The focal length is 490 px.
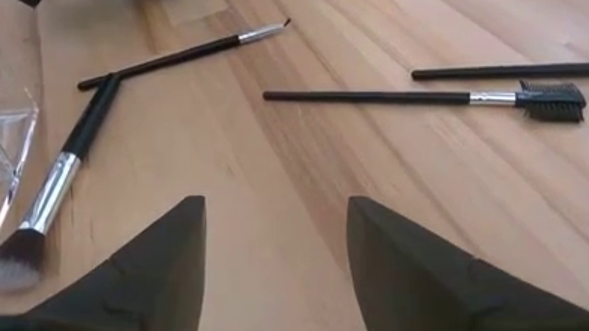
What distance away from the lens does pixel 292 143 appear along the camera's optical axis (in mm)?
243

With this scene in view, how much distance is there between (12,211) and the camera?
229 millimetres

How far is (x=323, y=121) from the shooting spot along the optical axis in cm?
25.2

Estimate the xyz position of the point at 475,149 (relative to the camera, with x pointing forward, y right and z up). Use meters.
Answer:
(0.232, 0.081, 0.008)

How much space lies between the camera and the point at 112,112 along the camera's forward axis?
0.27 m

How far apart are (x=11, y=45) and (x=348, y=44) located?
0.24 metres

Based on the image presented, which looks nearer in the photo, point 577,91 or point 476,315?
point 476,315

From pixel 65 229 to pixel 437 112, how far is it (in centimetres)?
18.8

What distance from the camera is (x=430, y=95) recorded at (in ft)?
0.83

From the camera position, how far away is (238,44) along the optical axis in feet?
0.98

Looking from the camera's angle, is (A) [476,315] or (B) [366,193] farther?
(B) [366,193]

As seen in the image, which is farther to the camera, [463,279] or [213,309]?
[213,309]

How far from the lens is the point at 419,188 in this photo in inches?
8.68

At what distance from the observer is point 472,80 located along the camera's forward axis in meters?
0.26

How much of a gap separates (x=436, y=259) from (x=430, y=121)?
17.5 centimetres

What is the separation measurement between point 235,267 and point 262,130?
7.8 cm

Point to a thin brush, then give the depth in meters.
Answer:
[186,57], 0.295 meters

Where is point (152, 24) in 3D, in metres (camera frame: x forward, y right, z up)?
(0.328, -0.099, 0.099)
